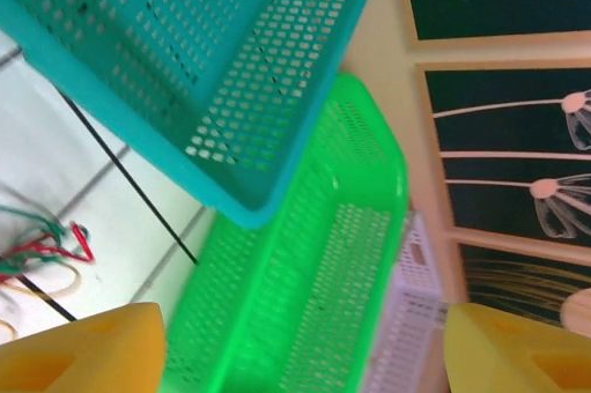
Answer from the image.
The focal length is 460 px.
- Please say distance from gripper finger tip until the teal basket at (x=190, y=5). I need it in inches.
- Distance is 14 inches.
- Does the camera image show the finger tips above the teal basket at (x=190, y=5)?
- No.
